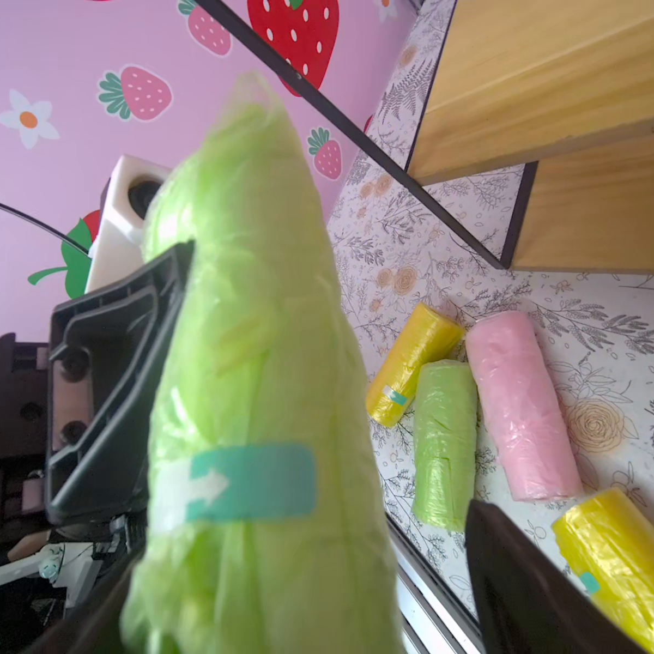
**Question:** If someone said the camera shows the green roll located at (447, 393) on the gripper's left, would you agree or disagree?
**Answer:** Disagree

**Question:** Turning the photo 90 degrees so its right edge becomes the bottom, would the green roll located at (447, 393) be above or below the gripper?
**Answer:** Below

